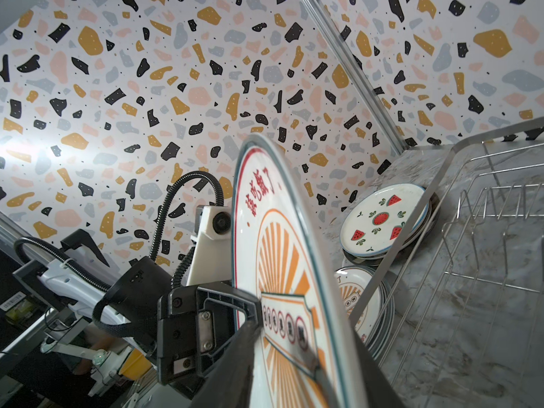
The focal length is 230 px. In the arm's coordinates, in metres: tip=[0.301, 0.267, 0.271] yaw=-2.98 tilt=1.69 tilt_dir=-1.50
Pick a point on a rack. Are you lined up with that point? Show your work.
Rack: pixel (510, 329)
Spot straight below the gripper: (293, 333)
Gap right in the picture ~ 0.116 m
Gap up in the picture ~ 0.124 m
Picture right, in the arm's axes = (cos(yaw), sin(yaw)) = (cos(-2.98), sin(-2.98)) = (-0.987, -0.161)
Picture up, in the arm's axes = (-sin(yaw), cos(yaw)) = (0.161, -0.987)
Move = gap right * picture right + gap up * picture up = 0.116 * (-0.987, -0.161) + 0.124 * (0.161, -0.987) = (-0.095, -0.141) m
Target = tip + move = (0.301, 0.267) + (-0.095, -0.141) = (0.206, 0.126) m
Length of the move = sqrt((-0.095)**2 + (-0.141)**2) = 0.170 m
Lined up (within 0.02 m)? 0.170 >= 0.02, so no
